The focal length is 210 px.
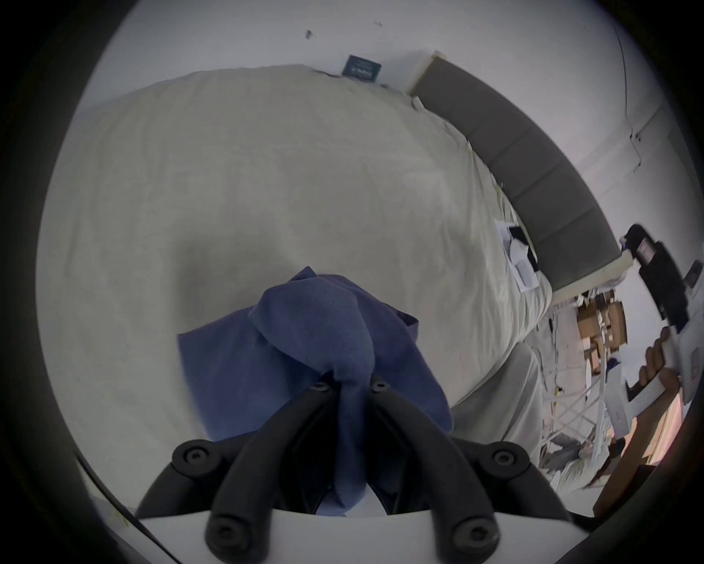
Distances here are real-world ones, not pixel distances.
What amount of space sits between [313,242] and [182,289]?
0.524 ft

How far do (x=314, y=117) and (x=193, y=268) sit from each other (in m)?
0.392

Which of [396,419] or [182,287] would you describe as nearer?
[396,419]

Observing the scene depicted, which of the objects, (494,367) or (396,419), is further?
(494,367)

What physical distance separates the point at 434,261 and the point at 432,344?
131 mm

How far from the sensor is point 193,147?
0.222 metres

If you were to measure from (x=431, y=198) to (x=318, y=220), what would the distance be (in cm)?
24.9

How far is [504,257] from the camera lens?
0.422 m

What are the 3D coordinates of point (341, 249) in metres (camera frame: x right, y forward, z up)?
(-0.014, 0.257, 0.041)

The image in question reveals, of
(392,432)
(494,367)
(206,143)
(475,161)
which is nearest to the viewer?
(392,432)

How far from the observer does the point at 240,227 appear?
216 mm

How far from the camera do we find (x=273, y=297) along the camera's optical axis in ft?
0.426

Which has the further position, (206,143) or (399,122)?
(399,122)

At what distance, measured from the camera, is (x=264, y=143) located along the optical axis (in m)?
0.276

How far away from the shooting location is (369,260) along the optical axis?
0.268 metres

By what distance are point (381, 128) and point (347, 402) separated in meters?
0.559

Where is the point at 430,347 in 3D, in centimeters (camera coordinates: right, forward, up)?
(10.4, 25.7, -8.6)

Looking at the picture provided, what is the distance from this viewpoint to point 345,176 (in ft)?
1.014

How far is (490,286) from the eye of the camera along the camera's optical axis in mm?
353

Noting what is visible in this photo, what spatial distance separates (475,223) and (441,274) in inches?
8.08

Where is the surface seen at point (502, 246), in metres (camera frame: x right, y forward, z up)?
(0.383, 0.438, 0.091)

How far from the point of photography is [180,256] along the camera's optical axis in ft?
0.577

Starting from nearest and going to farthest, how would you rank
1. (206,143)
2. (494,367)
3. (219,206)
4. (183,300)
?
(183,300), (219,206), (206,143), (494,367)
